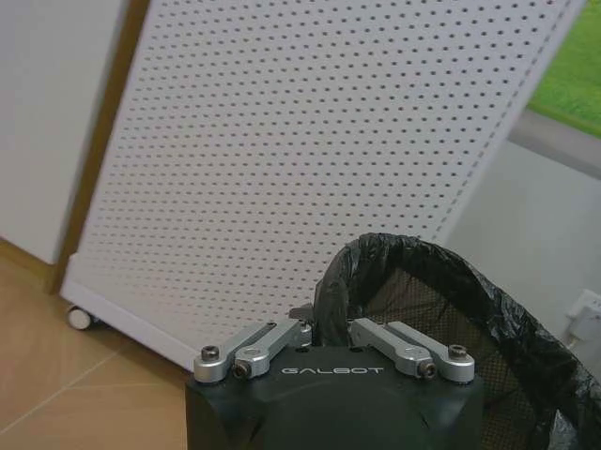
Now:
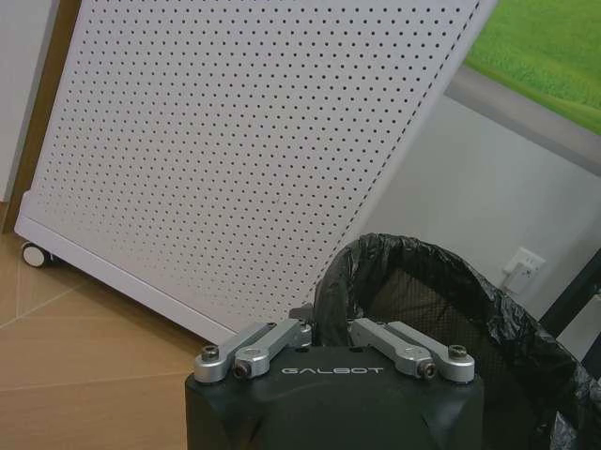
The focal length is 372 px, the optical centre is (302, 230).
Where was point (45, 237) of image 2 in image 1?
[88, 299]
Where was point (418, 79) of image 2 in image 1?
[478, 129]
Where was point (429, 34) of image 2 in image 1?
[489, 82]
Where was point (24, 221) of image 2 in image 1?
[70, 284]
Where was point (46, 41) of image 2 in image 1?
[96, 109]
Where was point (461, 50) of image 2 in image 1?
[524, 96]
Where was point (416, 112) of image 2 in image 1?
[477, 164]
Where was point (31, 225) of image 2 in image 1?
[76, 288]
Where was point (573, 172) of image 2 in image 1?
out of view
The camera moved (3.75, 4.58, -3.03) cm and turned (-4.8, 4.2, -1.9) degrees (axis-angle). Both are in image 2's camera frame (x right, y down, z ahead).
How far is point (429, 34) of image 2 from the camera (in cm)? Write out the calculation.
Same point in image 1: (489, 82)
Lens distortion: small
With the camera's turn undone = (489, 82) rotated by (4.8, -4.2, 1.9) degrees = (467, 56)
Parallax in x = 467 − 429 = 38 px
Pixels from centre = 467 − 302 = 165 px
Depth = (focal length × move right − pixels from centre × move ahead) / parallax = (372 × 3.75 − 165 × (-3.03)) / 38 = (1395 − (-499.95)) / 38 = 1894.95 / 38 = 49.9 cm
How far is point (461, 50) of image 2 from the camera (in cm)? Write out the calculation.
Same point in image 1: (524, 96)
Lens distortion: small
With the camera's turn undone = (524, 96) rotated by (4.8, -4.2, 1.9) degrees = (500, 73)
Parallax in x = 500 − 461 = 39 px
Pixels from centre = 500 − 302 = 198 px
Depth = (focal length × move right − pixels from centre × move ahead) / parallax = (372 × 3.75 − 198 × (-3.03)) / 39 = (1395 − (-599.94)) / 39 = 1994.94 / 39 = 51.2 cm
